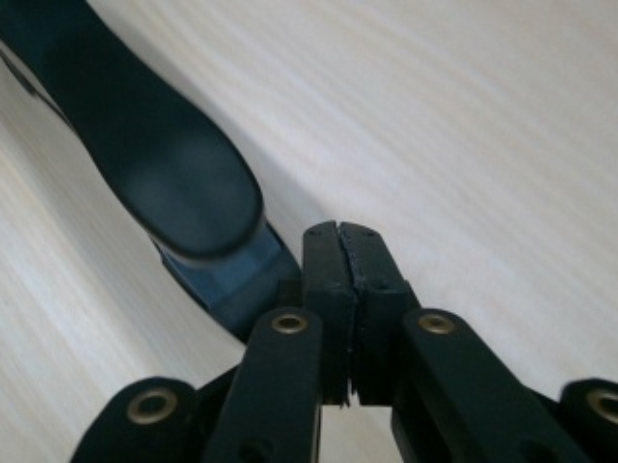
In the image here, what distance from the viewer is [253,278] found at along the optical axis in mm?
187

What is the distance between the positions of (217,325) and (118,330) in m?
0.046

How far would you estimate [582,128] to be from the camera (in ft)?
0.758

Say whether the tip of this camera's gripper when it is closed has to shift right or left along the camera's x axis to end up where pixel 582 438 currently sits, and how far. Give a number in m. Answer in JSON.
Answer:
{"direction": "right", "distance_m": 0.030}

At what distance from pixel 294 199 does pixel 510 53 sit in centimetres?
15.8

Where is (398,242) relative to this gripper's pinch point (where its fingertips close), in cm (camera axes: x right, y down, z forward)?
(3.8, -0.1, 9.6)

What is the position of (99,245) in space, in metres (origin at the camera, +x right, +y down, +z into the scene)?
(-0.104, 0.007, 0.206)

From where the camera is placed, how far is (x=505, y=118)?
23.3 centimetres

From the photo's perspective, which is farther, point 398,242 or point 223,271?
point 398,242

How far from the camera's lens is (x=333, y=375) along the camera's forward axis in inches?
3.32

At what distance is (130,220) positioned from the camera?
211 mm

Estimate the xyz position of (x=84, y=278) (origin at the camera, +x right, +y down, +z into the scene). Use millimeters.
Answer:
(-109, 23, 201)

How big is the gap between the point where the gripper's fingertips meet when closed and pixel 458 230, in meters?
0.120

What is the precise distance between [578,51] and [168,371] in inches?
11.24

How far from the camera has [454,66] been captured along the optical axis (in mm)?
244

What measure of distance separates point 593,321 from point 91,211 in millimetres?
250

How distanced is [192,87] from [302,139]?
2.83 inches

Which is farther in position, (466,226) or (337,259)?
(466,226)

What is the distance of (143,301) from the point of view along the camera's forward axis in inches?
7.77

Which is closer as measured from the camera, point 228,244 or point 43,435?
point 228,244

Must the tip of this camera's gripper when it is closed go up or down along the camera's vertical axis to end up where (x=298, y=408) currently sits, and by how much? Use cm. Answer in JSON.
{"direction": "down", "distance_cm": 1.7}

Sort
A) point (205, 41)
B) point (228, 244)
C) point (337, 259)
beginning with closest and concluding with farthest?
point (337, 259) → point (228, 244) → point (205, 41)

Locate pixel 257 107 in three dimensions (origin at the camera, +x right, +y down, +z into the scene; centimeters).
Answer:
(-2.9, -7.0, 23.4)

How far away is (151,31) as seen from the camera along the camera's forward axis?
252 mm

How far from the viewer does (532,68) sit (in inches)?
9.61

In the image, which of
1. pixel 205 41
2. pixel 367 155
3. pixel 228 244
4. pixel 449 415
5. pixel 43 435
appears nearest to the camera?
pixel 449 415

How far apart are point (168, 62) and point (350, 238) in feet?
0.615
